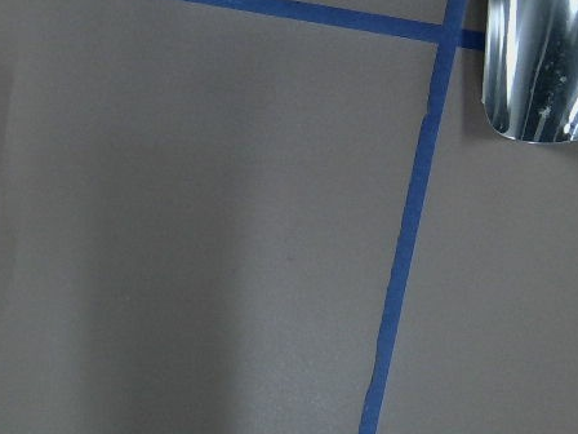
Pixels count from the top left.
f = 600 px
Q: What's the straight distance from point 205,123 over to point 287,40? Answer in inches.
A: 2.6 inches.
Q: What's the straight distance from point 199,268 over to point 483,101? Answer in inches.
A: 7.3 inches.
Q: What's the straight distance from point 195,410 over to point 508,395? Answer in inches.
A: 7.2 inches.
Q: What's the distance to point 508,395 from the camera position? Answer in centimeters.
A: 35.2 centimeters.
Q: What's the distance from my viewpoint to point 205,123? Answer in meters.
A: 0.341 meters.
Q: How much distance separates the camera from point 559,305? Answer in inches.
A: 13.7 inches.
